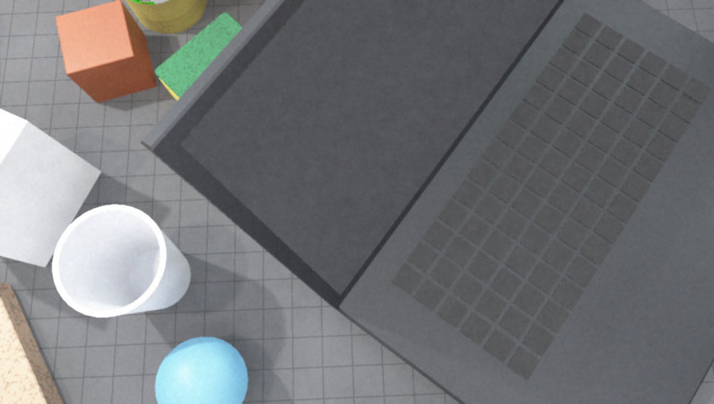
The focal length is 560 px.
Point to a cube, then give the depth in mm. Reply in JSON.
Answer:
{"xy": [105, 51], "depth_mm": 394}

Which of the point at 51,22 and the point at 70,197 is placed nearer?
the point at 70,197

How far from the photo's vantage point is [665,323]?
37.9 cm

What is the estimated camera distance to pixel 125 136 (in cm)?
42.8

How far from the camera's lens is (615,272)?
388 millimetres

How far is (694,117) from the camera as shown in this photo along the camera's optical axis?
417 mm

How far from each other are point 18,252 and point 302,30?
261 millimetres

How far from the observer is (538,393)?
1.206 ft

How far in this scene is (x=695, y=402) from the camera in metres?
0.377

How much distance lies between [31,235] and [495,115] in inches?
13.27

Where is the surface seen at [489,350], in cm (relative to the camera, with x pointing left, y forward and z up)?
(-8.9, 37.4, -10.0)

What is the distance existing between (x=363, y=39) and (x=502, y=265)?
196 millimetres

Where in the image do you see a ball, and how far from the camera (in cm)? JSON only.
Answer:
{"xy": [202, 374], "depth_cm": 33.0}

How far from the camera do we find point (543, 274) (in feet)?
1.268

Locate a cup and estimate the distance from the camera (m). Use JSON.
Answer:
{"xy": [118, 263], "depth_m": 0.382}

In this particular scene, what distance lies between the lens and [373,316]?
0.381 m

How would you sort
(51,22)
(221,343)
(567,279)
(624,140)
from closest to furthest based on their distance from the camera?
(221,343), (567,279), (624,140), (51,22)

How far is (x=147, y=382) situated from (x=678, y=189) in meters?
0.400

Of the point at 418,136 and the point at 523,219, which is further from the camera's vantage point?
the point at 523,219

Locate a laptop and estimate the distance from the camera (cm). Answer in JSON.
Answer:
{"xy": [476, 184], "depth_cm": 40.5}

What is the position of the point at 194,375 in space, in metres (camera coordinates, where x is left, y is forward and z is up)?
(0.096, 0.329, -0.103)
